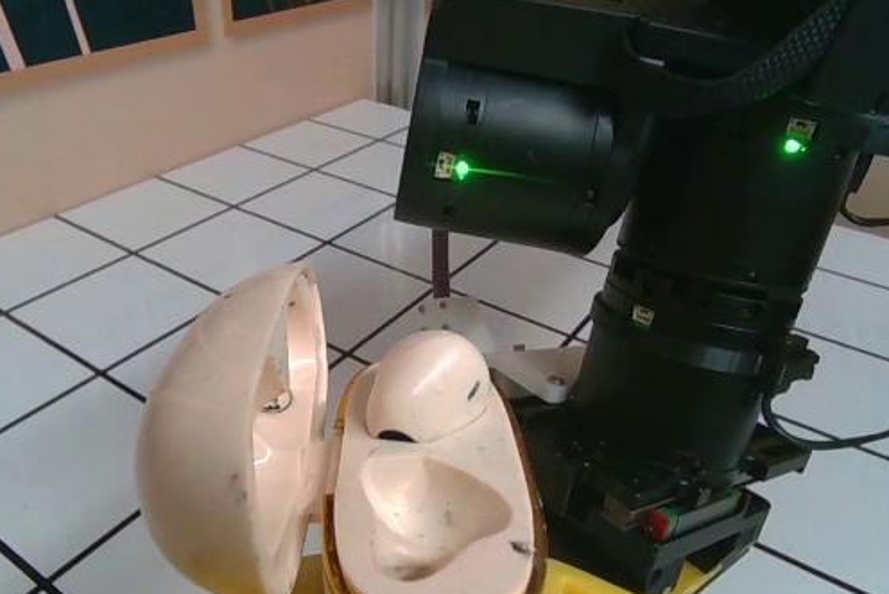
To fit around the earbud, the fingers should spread 14 millimeters.
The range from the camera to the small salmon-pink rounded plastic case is 78 millimeters.
